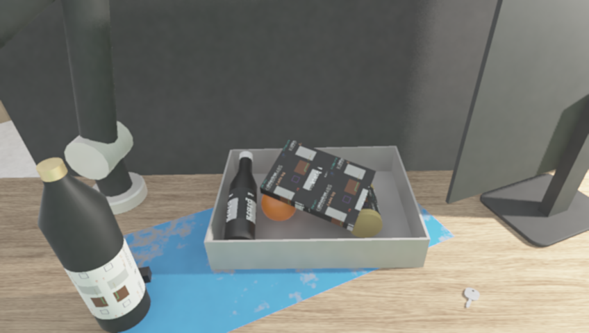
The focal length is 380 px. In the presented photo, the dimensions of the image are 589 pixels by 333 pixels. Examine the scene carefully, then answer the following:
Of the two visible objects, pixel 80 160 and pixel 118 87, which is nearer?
pixel 80 160

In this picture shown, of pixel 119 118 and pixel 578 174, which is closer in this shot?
pixel 578 174

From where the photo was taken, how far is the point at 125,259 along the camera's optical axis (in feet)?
1.877

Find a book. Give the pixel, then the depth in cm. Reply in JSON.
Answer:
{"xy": [319, 183], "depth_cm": 74.4}

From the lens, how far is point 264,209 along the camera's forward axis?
2.561 feet

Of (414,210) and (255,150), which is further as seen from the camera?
(255,150)

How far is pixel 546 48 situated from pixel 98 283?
73.3 centimetres

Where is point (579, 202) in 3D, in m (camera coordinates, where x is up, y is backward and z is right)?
(-0.079, -0.812, 0.615)

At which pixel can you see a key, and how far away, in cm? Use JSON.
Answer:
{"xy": [471, 295], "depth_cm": 64.7}

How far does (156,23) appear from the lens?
0.992 m

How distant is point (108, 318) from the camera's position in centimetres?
59.5

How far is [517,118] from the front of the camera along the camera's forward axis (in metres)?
0.609

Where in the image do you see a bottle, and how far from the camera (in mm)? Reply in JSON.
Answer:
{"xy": [91, 248], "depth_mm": 513}

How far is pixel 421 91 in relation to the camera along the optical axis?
108.5 centimetres

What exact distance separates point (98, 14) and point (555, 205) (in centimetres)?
92.5

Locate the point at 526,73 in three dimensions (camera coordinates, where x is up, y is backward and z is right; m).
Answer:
(0.138, -0.558, 0.343)

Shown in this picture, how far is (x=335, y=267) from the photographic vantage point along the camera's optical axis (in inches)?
27.85

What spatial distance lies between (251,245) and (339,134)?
1.964 ft

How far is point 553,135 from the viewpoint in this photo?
2.206 ft

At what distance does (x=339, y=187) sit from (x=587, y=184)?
0.607 meters
